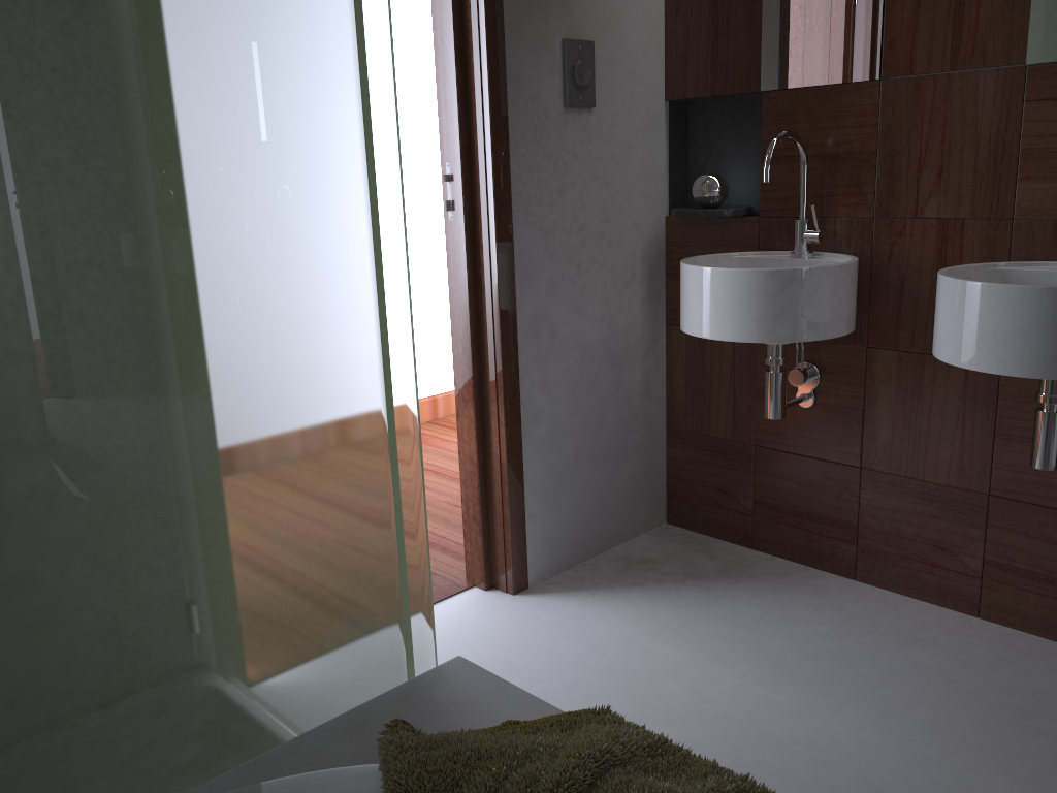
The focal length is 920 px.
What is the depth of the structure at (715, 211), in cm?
254.3
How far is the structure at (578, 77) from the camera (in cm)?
232.0
